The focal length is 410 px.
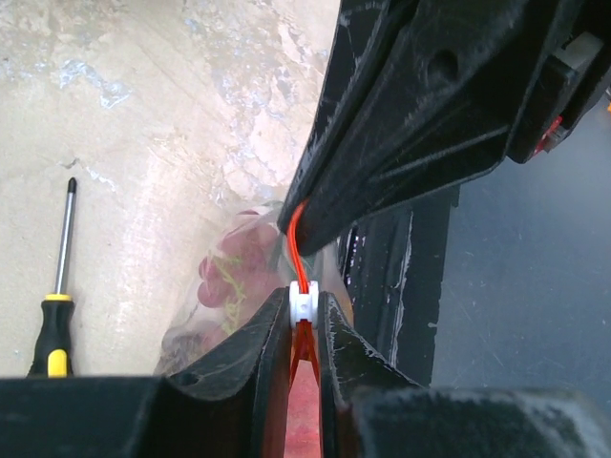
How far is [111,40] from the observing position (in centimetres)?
39.7

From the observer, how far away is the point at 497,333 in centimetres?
46.6

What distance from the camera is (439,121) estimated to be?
12.4 cm

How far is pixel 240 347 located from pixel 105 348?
0.959 ft

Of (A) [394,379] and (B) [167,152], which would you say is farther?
(B) [167,152]

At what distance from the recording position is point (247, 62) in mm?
443

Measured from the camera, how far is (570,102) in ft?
0.387

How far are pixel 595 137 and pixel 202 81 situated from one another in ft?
1.937

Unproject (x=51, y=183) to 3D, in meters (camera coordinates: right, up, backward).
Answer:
(-0.211, 0.038, -0.351)

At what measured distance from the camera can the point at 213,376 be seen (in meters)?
0.076

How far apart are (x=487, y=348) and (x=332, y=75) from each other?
433mm

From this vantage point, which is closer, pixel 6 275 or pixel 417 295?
pixel 6 275

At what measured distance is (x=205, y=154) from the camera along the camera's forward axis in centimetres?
40.3

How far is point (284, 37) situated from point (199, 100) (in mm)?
132

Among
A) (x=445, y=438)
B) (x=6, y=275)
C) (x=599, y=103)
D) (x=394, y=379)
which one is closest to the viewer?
(x=445, y=438)

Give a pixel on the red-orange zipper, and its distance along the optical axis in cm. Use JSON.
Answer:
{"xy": [295, 239], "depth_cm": 14.2}

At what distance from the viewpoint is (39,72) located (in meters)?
0.368

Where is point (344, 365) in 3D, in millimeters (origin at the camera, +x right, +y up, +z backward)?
(8, -27, -81)
